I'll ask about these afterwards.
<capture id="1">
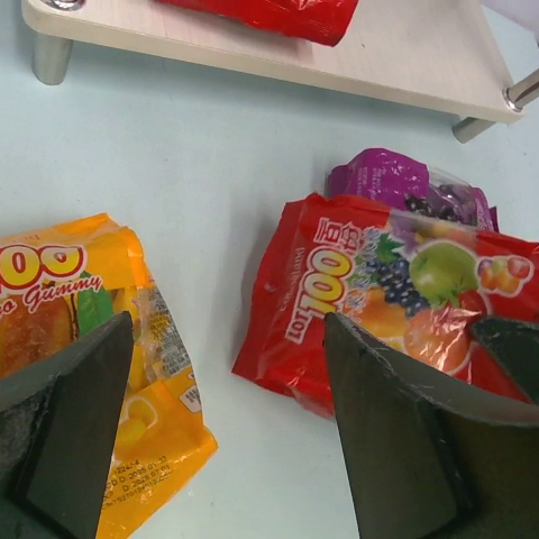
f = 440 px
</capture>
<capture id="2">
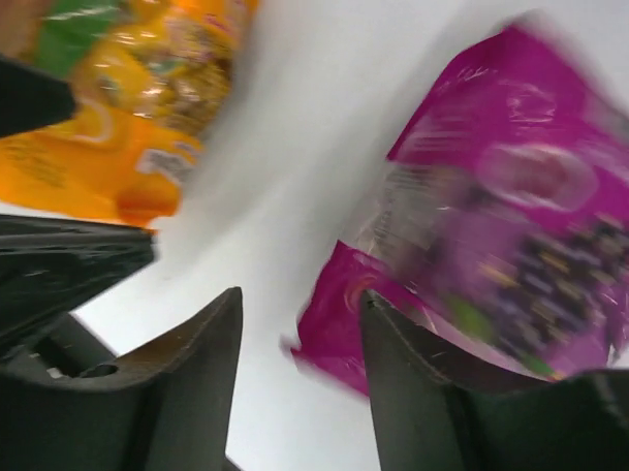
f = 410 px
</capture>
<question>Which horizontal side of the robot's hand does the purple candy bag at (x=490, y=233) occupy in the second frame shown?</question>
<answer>right</answer>
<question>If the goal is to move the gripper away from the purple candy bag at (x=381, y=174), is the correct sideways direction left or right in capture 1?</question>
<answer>left</answer>
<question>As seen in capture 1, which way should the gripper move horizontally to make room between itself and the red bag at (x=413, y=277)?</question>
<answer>left</answer>
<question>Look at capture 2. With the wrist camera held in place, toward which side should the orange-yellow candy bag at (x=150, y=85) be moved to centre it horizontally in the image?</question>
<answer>right</answer>
